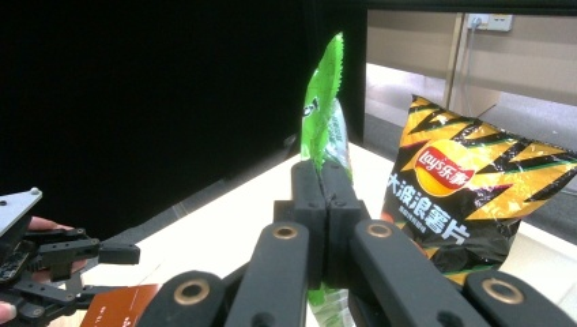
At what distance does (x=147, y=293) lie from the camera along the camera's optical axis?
0.190 metres

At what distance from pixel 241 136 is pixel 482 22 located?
118.3 centimetres

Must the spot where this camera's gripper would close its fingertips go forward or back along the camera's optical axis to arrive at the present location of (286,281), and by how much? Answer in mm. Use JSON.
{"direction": "back", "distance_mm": 57}

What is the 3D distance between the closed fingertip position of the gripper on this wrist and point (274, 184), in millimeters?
453

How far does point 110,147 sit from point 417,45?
1.538 meters

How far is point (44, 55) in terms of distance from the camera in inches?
35.07

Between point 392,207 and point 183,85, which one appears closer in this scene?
point 392,207

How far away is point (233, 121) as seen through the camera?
4.567 ft

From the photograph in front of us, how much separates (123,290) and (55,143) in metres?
1.074

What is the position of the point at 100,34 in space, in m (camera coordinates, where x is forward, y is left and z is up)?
(0.952, 0.610, 0.419)

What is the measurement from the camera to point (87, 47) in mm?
946

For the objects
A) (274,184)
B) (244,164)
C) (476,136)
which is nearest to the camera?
(476,136)

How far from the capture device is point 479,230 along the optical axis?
0.830 ft

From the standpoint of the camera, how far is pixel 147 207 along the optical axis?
132.3 centimetres

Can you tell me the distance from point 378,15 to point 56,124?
1618mm

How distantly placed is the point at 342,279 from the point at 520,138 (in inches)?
9.81

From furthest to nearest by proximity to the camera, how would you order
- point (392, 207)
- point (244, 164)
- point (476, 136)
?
point (244, 164)
point (392, 207)
point (476, 136)

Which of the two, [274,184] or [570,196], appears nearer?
[274,184]

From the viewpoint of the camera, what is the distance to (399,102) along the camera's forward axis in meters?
2.058

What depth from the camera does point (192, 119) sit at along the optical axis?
1266mm

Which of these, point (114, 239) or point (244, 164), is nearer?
point (114, 239)

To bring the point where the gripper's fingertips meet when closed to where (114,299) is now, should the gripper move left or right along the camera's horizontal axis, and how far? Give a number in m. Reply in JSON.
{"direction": "left", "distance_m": 0.121}

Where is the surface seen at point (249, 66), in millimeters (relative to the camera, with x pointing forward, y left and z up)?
(1314, 170, 434)

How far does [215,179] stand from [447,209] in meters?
1.310

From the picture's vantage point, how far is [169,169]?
51.45 inches

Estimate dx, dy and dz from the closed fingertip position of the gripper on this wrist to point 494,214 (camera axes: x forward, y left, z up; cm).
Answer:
(13.1, -16.2, -3.5)

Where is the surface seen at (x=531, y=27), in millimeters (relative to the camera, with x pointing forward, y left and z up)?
(1155, -956, 534)
